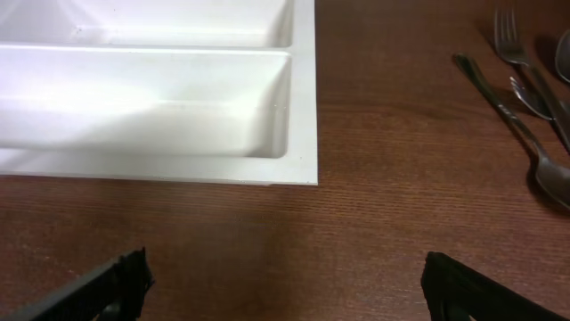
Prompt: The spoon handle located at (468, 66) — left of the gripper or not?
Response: no

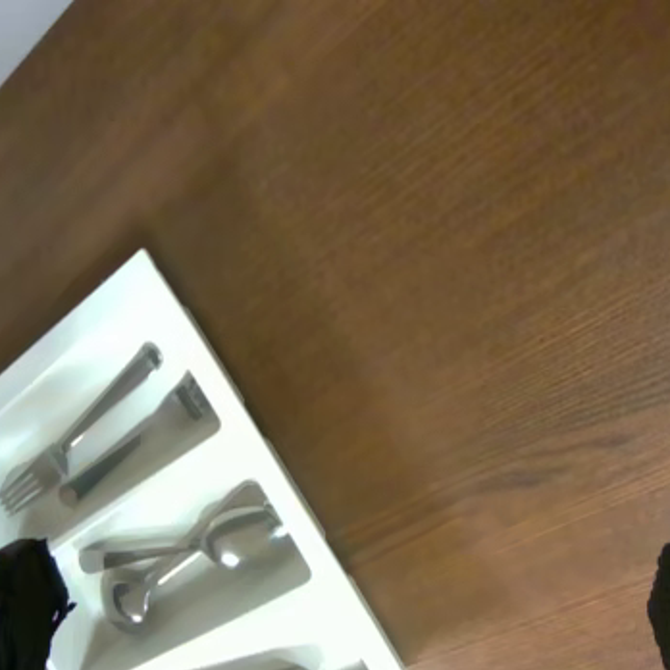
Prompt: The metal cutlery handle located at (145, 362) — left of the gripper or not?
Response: yes

